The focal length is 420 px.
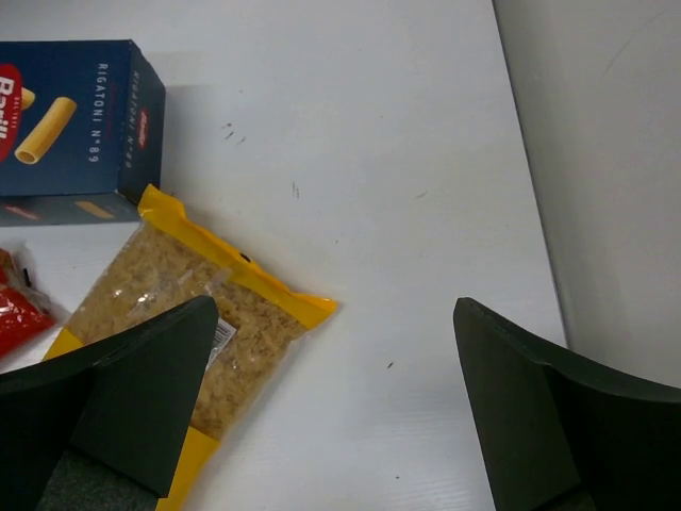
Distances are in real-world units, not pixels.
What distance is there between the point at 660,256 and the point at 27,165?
0.48m

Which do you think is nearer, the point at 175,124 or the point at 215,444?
the point at 215,444

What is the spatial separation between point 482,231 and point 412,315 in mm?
105

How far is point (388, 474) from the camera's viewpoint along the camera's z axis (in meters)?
0.34

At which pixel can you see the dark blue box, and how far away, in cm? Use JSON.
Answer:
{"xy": [75, 128], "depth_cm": 32.3}

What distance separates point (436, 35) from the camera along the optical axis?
439mm

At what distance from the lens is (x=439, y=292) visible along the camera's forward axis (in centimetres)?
37.9

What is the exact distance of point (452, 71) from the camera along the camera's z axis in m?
0.43

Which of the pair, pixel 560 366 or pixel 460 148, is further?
pixel 460 148

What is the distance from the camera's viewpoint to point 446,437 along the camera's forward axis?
0.35 meters

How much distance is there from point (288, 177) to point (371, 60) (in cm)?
15.4

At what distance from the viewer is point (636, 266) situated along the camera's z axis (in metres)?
0.32

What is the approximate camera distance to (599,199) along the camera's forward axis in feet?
1.16

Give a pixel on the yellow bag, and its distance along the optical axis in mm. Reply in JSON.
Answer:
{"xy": [255, 330], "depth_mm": 322}

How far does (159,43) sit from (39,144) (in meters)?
0.18

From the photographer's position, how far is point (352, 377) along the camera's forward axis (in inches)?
14.21

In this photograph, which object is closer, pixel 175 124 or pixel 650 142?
pixel 650 142

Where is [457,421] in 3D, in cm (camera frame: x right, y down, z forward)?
(9.1, 14.4, 35.5)

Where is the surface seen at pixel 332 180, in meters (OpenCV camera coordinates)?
(-0.017, -0.069, 0.400)
